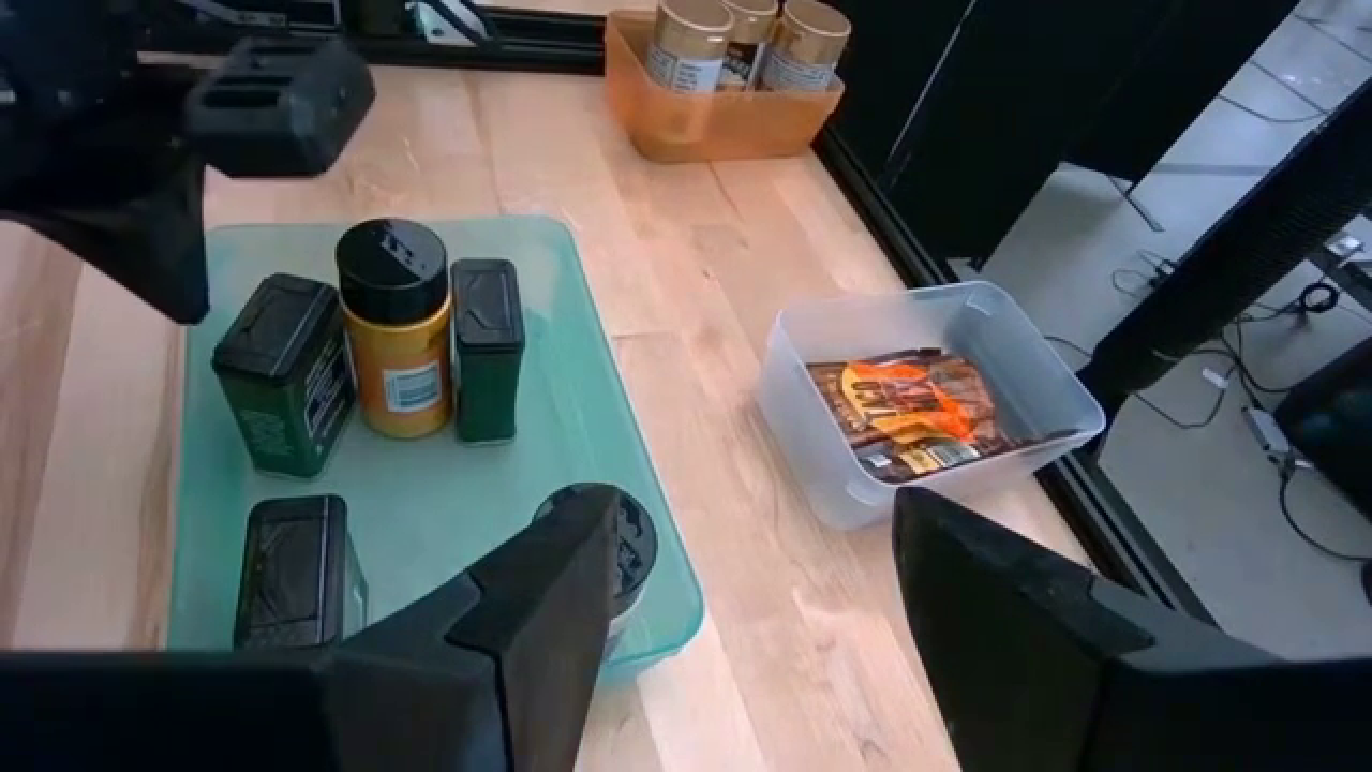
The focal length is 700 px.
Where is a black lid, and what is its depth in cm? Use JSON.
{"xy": [389, 256], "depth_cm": 29.1}
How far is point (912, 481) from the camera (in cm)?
36.4
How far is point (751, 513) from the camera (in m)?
0.391
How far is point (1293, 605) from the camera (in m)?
1.608
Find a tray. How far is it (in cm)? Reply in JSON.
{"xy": [431, 515], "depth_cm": 34.3}
